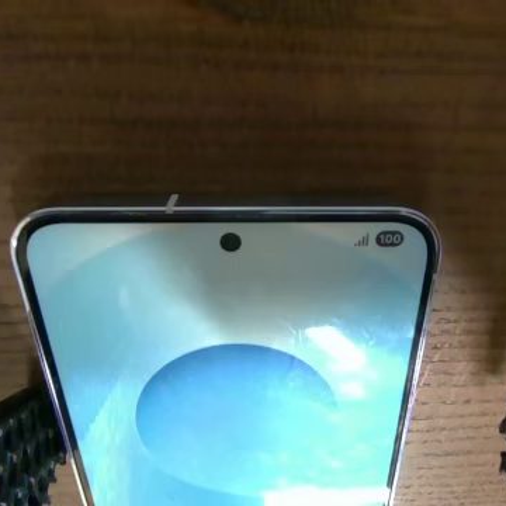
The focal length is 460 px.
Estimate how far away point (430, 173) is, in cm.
7.9
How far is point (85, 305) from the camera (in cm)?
7.6
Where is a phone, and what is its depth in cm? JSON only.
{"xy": [228, 318], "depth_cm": 8.0}
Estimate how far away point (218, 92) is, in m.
0.071
